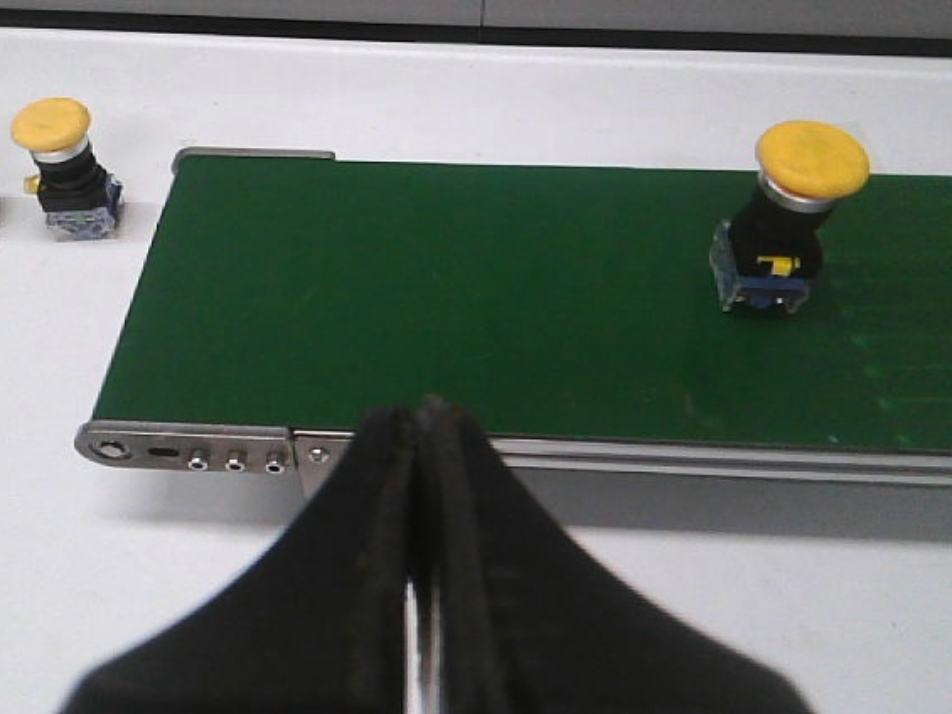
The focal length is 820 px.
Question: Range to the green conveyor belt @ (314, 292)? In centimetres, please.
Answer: 35.0 centimetres

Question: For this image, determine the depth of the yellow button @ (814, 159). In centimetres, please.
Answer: 30.5 centimetres

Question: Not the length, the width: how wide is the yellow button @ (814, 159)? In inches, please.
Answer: 1.5 inches

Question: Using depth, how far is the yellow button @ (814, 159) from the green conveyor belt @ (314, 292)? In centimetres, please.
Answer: 20.1 centimetres

